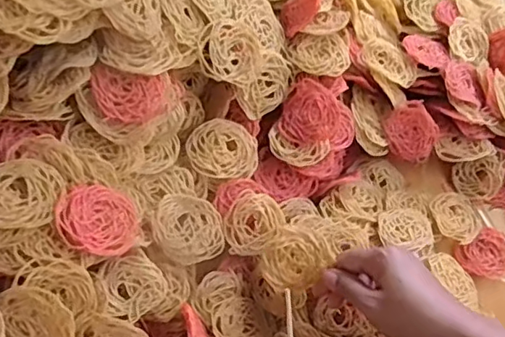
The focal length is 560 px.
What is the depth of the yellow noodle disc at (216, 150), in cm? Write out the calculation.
Opposite edges: (184, 150), (257, 150)
Actual size ≈ 7.0 cm
Size in the image = 257 - 184 = 73 px
Distance = focal length × actual size / size in the image = 560 × 7.0 / 73 = 53.7 cm
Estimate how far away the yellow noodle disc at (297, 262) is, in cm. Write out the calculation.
Opposite edges: (259, 258), (334, 258)
Actual size ≈ 6.5 cm
Size in the image = 334 - 259 = 75 px
Distance = focal length × actual size / size in the image = 560 × 6.5 / 75 = 48.5 cm
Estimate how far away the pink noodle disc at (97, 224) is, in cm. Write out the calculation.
Opposite edges: (54, 220), (139, 220)
Actual size ≈ 6.9 cm
Size in the image = 139 - 54 = 85 px
Distance = focal length × actual size / size in the image = 560 × 6.9 / 85 = 45.5 cm
